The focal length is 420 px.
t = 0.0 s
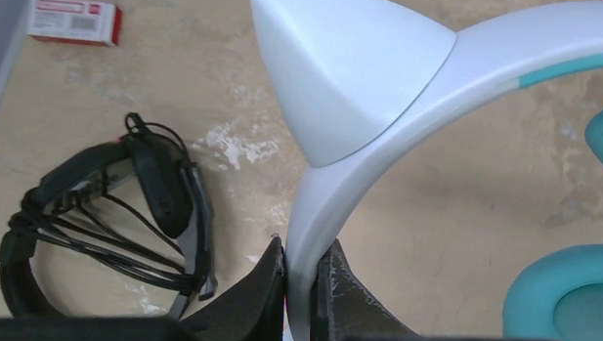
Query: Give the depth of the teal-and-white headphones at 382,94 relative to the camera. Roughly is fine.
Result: ~9 centimetres
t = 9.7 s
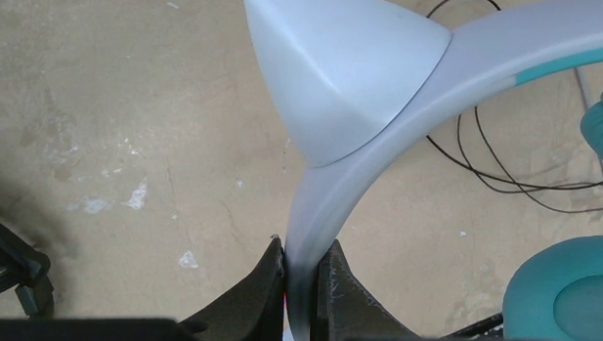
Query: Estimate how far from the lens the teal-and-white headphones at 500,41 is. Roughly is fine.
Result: ~9 centimetres
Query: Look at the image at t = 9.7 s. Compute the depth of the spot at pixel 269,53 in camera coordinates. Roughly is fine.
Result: ~10 centimetres
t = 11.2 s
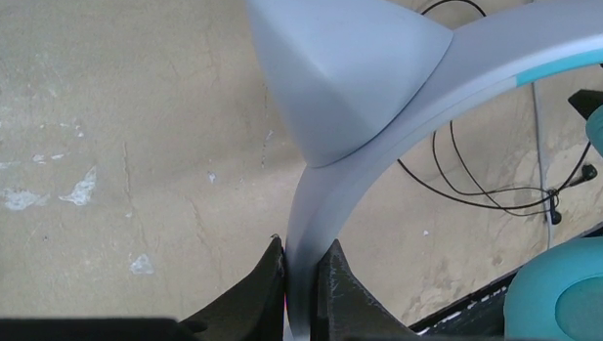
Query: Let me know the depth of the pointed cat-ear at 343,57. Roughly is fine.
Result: ~9 centimetres
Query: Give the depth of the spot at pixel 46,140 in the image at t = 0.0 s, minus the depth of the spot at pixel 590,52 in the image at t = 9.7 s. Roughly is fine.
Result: 32 centimetres
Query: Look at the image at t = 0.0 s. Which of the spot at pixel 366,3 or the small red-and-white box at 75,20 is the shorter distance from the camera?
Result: The spot at pixel 366,3
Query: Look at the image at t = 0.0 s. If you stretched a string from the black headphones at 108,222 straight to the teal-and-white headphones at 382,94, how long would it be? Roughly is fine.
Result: ~37 centimetres
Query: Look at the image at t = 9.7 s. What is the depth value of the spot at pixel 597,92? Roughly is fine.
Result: ~36 centimetres
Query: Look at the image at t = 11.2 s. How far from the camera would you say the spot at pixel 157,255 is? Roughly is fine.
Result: ~33 centimetres
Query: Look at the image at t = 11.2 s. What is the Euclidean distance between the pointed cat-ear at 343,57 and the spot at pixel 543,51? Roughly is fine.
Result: ~4 centimetres
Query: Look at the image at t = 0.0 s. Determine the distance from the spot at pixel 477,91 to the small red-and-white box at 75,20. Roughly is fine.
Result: ~42 centimetres
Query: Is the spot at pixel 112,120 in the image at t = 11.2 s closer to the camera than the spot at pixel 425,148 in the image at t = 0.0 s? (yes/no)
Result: Yes
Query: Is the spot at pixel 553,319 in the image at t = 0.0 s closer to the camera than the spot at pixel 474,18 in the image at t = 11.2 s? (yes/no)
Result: Yes
